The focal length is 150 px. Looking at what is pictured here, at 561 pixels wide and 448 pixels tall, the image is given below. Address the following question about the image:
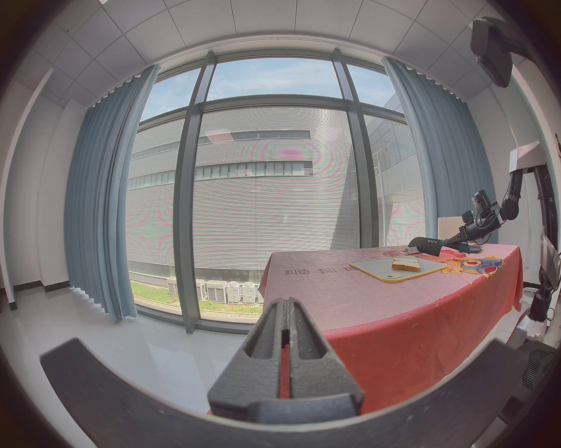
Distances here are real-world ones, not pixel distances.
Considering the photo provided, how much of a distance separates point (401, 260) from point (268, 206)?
0.955m

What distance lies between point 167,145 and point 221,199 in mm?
797

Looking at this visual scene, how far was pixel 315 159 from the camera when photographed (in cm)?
117.5

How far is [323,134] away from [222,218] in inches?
43.48

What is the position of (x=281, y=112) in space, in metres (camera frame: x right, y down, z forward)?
(0.014, -0.984, 1.171)

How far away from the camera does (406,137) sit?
3.695 ft

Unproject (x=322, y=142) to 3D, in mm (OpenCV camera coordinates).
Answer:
(362, -690, 1175)

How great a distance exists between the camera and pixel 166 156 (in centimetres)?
113.4

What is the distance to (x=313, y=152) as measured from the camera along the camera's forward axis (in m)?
1.175

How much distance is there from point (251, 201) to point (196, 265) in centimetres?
72.7

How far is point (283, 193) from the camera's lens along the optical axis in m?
1.175

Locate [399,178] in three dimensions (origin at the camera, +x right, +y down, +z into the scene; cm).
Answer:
(108.0, -41.1, 112.9)

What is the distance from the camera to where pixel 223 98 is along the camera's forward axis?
1.102 m

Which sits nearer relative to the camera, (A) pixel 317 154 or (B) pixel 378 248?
(B) pixel 378 248

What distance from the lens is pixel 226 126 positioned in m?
1.173

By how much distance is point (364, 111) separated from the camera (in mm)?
1117

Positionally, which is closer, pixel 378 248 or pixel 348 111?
pixel 378 248

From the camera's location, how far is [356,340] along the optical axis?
14.0 cm

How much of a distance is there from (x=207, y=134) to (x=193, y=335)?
5.757 feet

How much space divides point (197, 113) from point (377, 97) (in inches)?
70.79
